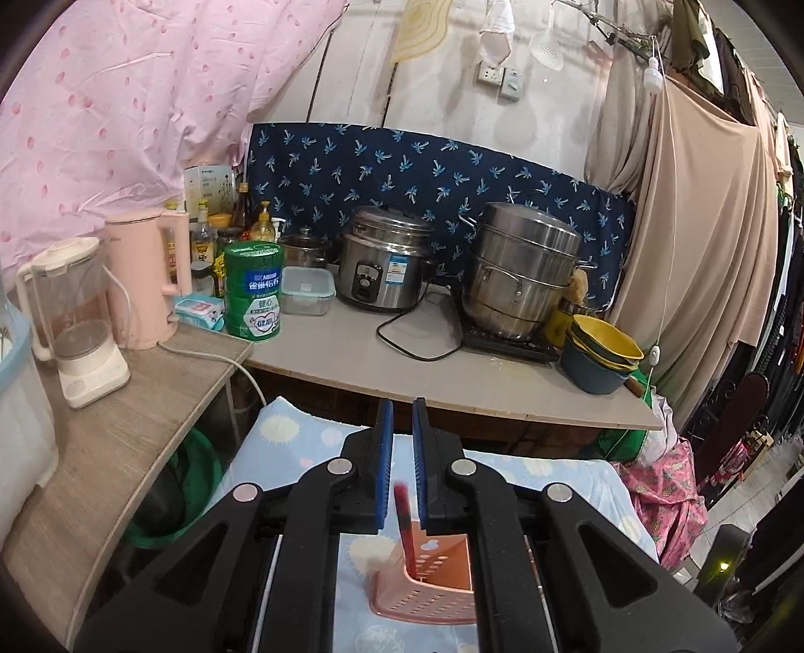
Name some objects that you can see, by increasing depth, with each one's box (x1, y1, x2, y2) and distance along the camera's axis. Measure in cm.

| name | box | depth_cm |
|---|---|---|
| green plastic tub | [124, 428, 223, 550] | 51.2 |
| green milk powder can | [224, 241, 283, 341] | 52.1 |
| stainless steel steamer pot | [462, 203, 580, 340] | 66.7 |
| clear plastic container | [279, 266, 336, 315] | 71.0 |
| silver rice cooker | [337, 206, 434, 312] | 76.0 |
| yellow plastic basin | [573, 314, 644, 361] | 77.4 |

